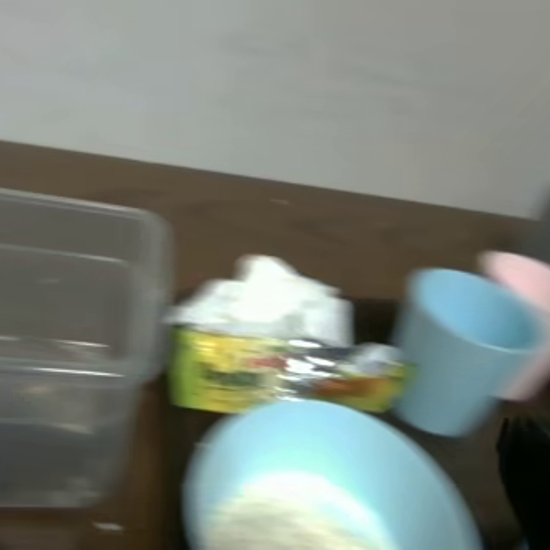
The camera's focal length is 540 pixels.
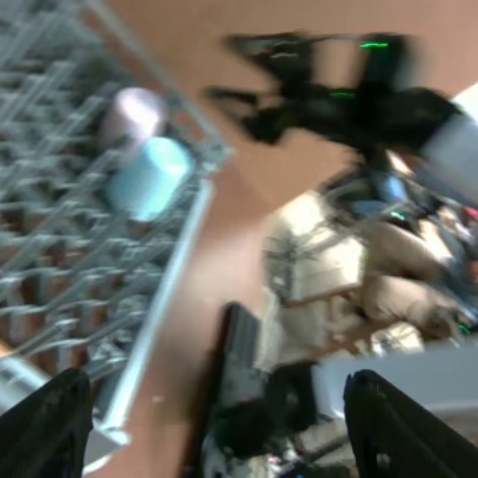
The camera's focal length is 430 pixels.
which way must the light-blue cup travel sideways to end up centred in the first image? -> left
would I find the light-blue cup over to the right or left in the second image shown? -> left
